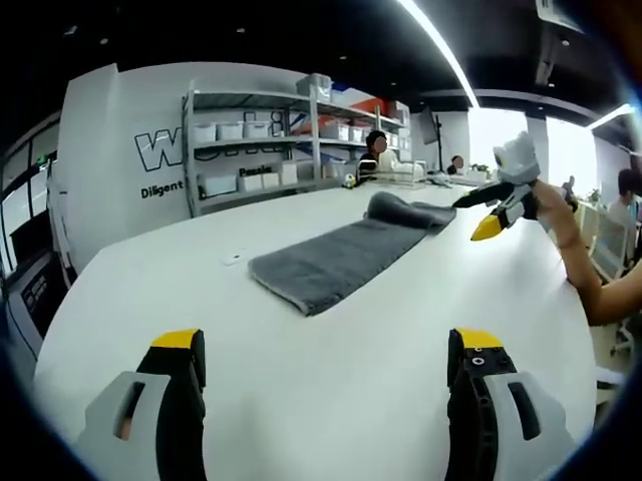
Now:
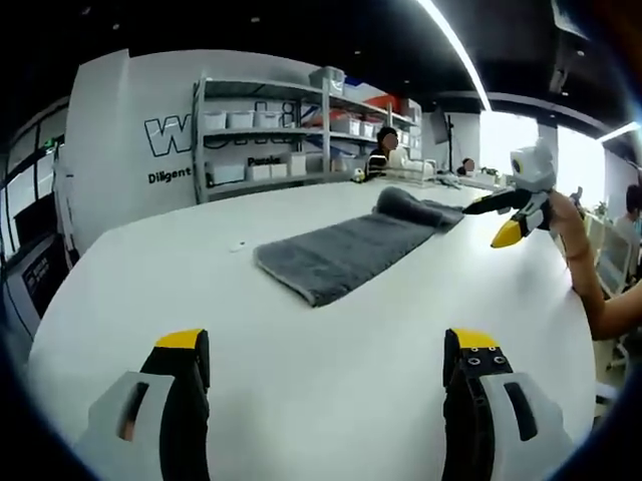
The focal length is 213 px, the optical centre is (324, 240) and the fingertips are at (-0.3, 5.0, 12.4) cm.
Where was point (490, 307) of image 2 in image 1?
[484, 305]
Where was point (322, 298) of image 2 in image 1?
[315, 307]
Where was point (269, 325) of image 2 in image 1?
[265, 335]
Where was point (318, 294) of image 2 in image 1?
[311, 303]
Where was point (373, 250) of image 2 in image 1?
[365, 256]
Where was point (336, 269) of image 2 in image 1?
[329, 277]
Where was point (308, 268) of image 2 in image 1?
[302, 277]
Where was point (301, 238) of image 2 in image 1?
[294, 248]
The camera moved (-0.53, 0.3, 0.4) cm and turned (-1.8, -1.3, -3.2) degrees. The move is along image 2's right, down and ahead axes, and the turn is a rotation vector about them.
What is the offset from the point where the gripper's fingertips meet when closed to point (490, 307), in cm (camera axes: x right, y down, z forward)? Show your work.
Same point in image 1: (484, 305)
Lens distortion: too large to triangulate
Depth ≈ 18.9 cm
Right of the camera ≈ 19.9 cm
Down from the camera ≈ 8.0 cm
From the fingertips = (right, down, depth) - fingertips = (19.9, 8.0, 18.9) - (-0.3, 5.0, 12.4) = (20.2, 3.0, 6.5) cm
Between the fingers? no
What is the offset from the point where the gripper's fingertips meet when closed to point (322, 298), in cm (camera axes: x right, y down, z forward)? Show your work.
Same point in image 1: (315, 307)
Lens distortion: small
Corrected for the turn = (315, 307) rotated by (1.8, 1.3, 3.2) degrees = (316, 299)
Disparity in x = 316 - 322 = -6 px, too small to triangulate
Depth ≈ 22.0 cm
Right of the camera = (x - centre x) × depth / focal length = (322 - 324) × 22.0 / 213 = -0.2 cm
Down from the camera = (y - centre y) × depth / focal length = (298 - 240) × 22.0 / 213 = 6.0 cm
From the fingertips = (right, down, depth) - fingertips = (-0.2, 6.0, 22.0) - (-0.3, 5.0, 12.4) = (0.1, 1.0, 9.6) cm
Between the fingers? no
